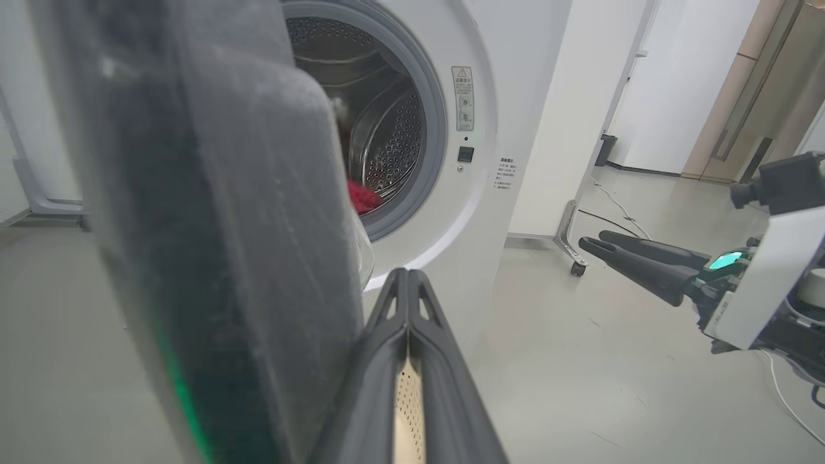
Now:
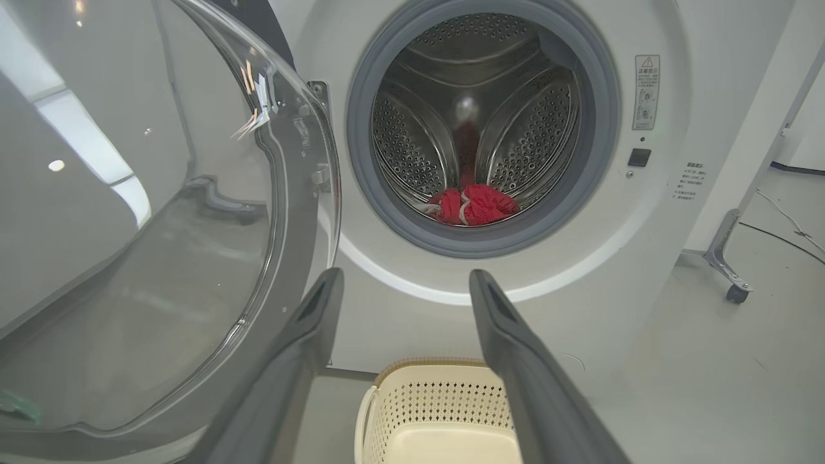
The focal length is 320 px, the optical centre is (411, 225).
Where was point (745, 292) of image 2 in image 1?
[583, 267]
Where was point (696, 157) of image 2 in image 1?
[507, 153]
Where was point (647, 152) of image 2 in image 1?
[471, 149]
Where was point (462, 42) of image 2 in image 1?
[325, 44]
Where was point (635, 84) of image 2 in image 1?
[455, 91]
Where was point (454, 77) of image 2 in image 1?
[323, 76]
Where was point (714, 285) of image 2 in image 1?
[562, 263]
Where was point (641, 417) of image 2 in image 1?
[499, 378]
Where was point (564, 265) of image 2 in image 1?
[417, 251]
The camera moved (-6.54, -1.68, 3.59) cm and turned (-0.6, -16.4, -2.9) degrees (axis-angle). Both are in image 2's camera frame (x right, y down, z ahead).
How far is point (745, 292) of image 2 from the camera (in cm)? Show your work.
In image 1: (583, 267)
Lens distortion: too large to triangulate
Estimated depth: about 84.2 cm
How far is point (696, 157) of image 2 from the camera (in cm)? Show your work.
In image 1: (507, 153)
Lens distortion: too large to triangulate
Estimated depth: about 34.8 cm
